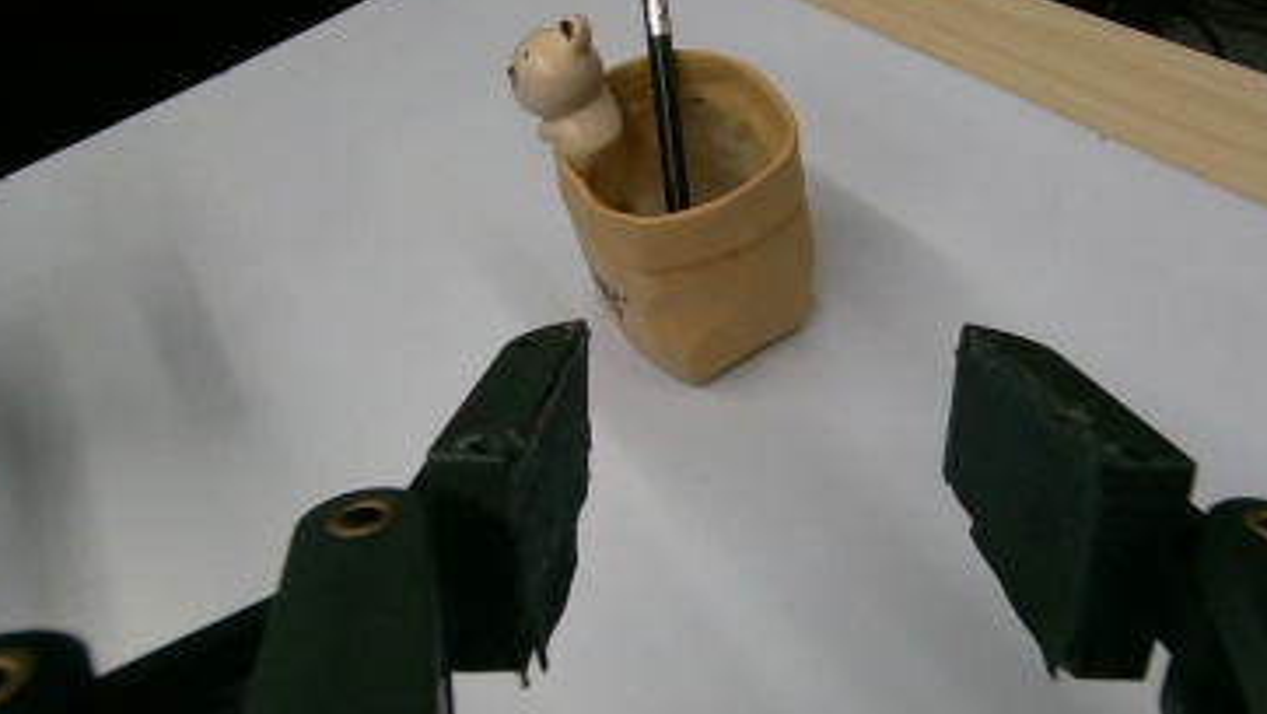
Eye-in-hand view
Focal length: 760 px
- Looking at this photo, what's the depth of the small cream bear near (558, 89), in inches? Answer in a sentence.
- Seen from the camera, the small cream bear near (558, 89) lies at a depth of 8.1in.
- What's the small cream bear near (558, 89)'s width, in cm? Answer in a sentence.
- The small cream bear near (558, 89) measures 2.4cm across.
